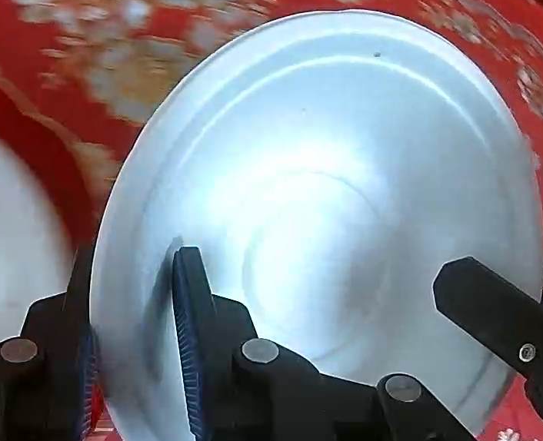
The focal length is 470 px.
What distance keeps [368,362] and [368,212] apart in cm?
5.0

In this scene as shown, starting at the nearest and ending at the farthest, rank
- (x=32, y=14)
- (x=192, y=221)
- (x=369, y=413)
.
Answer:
(x=369, y=413) < (x=192, y=221) < (x=32, y=14)

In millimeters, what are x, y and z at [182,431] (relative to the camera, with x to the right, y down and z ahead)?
(-17, 49, 101)

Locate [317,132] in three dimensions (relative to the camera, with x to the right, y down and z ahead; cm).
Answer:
(1.4, -2.5, 13.6)

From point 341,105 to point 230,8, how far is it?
0.539ft

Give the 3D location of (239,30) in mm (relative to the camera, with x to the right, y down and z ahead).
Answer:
(-15, -109, 259)

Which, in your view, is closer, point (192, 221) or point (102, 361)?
point (102, 361)

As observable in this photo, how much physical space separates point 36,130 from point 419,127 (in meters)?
0.137

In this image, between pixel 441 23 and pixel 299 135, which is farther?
pixel 441 23

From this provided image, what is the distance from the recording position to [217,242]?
0.431 feet

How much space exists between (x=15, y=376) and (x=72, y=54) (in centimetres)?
20.2

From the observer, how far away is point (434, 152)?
141 millimetres

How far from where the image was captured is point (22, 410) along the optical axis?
0.065 metres

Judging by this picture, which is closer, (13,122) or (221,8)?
(13,122)

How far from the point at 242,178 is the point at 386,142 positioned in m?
0.047

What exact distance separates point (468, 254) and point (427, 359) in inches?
1.39

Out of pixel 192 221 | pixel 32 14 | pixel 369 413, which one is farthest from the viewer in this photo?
pixel 32 14

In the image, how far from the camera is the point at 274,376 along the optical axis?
7.8 centimetres

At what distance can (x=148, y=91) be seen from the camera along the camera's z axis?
232mm

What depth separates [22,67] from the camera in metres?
0.210

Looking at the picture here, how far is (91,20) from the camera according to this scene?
229 millimetres

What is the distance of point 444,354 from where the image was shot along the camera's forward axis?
5.73 inches

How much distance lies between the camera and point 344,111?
0.133m
